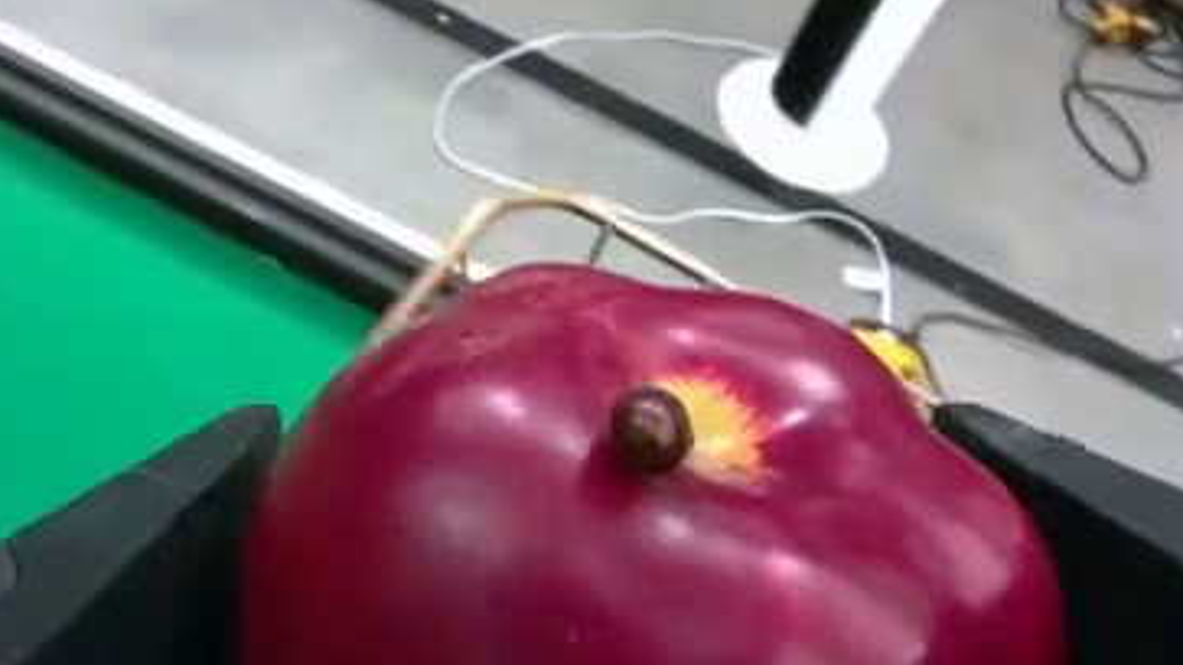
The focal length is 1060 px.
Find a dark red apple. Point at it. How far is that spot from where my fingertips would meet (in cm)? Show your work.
Where the fingertips would meet: at (638, 464), depth ~ 10.9 cm
Dark red apple: at (643, 568), depth ~ 6.9 cm
Forward = object depth - fingertip depth = 6.9 - 10.9 = -4.0 cm
Right of the fingertips ~ -0.4 cm
Down from the fingertips ~ 0.0 cm
Total distance = sqrt(forward**2 + right**2 + down**2) = sqrt((-4.0)**2 + (-0.4)**2 + 0.0**2) = 4.0 cm
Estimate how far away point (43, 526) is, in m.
0.08
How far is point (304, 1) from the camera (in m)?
1.74
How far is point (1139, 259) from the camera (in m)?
1.86
